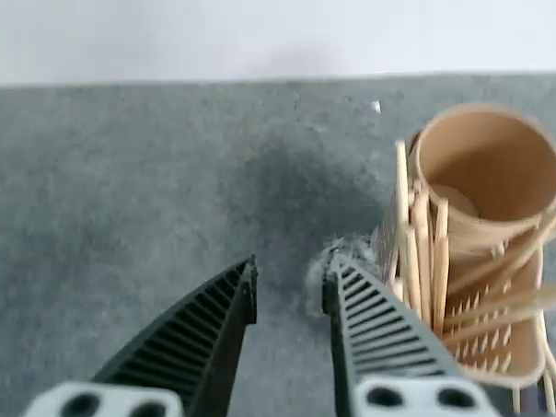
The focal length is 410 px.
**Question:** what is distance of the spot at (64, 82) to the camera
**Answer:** 49.9 cm

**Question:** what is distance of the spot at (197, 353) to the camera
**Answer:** 9.5 cm

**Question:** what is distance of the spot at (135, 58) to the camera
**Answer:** 46.5 cm

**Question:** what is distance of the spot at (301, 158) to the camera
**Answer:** 43.6 cm

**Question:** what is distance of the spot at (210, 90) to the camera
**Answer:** 48.4 cm

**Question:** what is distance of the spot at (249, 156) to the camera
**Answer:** 44.0 cm

